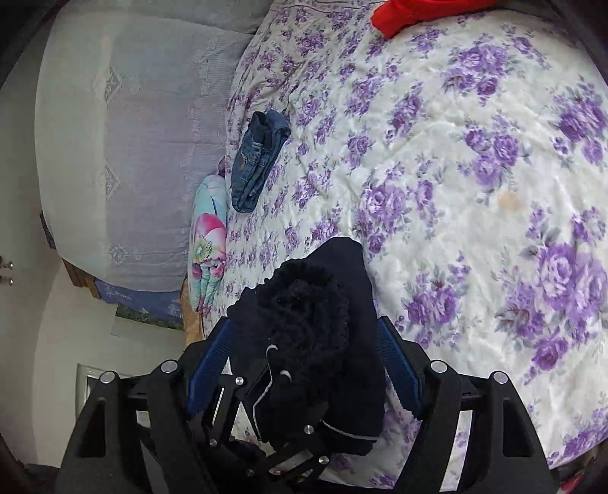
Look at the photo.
> farther from camera: point <346, 121> or the folded flowered blanket near <207, 243>?
The folded flowered blanket near <207, 243>
> Tell me how far into the scene the grey headboard near <144, 133> sits, measured from the camera. Round it.
~64 centimeters
> how far away is point <190, 339> from the camera in this shot
Round it.
~93 centimeters
> point <285, 81> vs point <148, 325>, which is further away
Point <148, 325>
